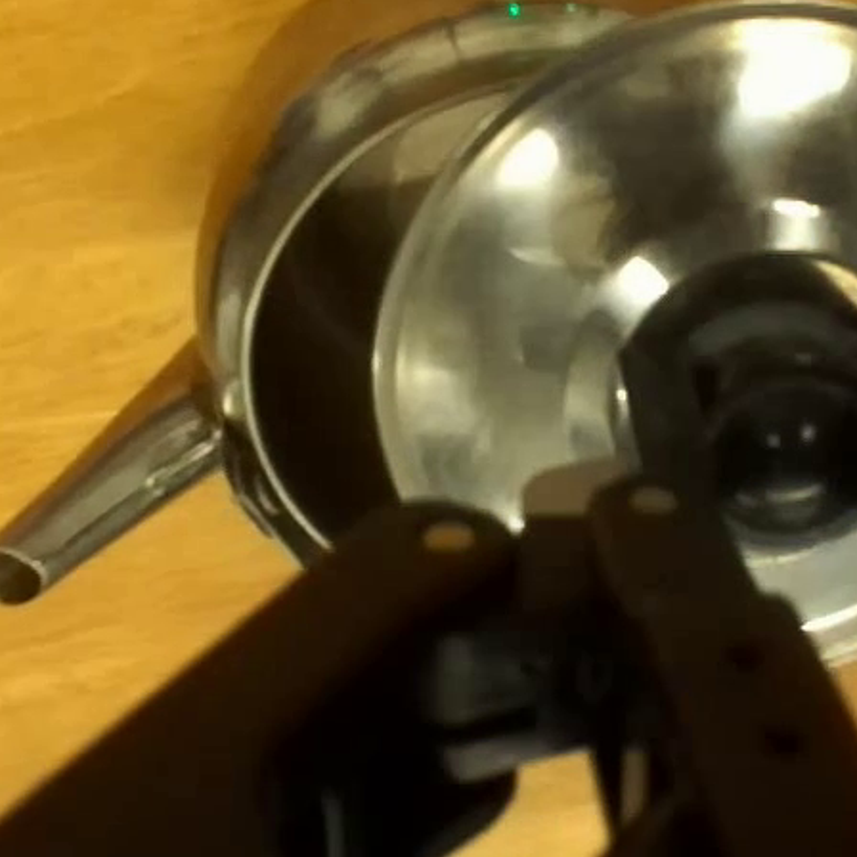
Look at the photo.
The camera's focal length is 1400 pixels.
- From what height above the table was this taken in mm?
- It's 259 millimetres up.
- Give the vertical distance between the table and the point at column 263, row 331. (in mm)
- Its height is 86 millimetres.
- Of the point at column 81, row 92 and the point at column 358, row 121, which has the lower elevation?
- It's the point at column 81, row 92.
